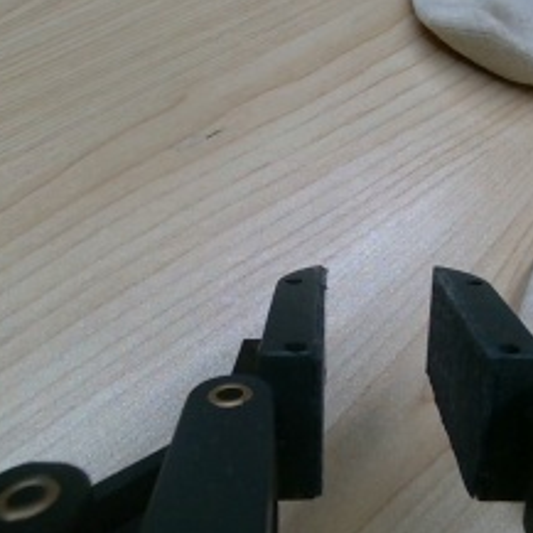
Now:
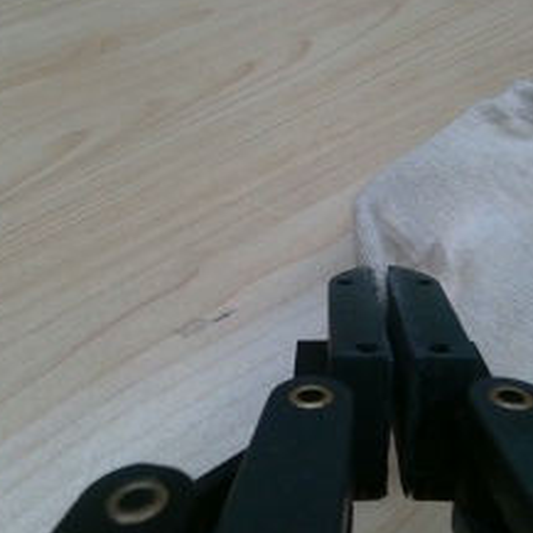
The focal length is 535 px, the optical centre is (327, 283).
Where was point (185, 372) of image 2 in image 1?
[183, 179]
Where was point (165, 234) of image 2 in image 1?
[149, 66]
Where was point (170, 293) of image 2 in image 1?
[160, 115]
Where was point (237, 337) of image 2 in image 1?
[230, 150]
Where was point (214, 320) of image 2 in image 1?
[207, 136]
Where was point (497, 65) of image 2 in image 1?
out of view
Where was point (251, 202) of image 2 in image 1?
[232, 37]
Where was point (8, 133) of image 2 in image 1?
out of view
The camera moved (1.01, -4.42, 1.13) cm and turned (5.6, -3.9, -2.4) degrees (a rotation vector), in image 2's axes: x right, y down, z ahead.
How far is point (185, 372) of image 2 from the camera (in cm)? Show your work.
Same point in image 1: (183, 179)
Lens distortion: small
Corrected for the turn = (183, 179) rotated by (-5.6, 3.9, 2.4) degrees = (226, 229)
Parallax in y = 229 - 372 = -143 px
Pixels from centre = 229 - 283 = -54 px
Depth = (focal length × move down - pixels from centre × move ahead) / parallax = (535 × (-4.42) - (-54) × 1.13) / (-143) = (-2364.7 - (-61.02)) / (-143) = -2303.68 / (-143) = 16.1 cm
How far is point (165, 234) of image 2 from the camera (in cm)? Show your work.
Same point in image 1: (149, 66)
Lens distortion: small
Corrected for the turn = (149, 66) rotated by (-5.6, 3.9, 2.4) degrees = (202, 122)
Parallax in y = 122 - 234 = -112 px
Pixels from centre = 122 - 283 = -161 px
Depth = (focal length × move down - pixels from centre × move ahead) / parallax = (535 × (-4.42) - (-161) × 1.13) / (-112) = (-2364.7 - (-181.93)) / (-112) = -2182.77 / (-112) = 19.5 cm
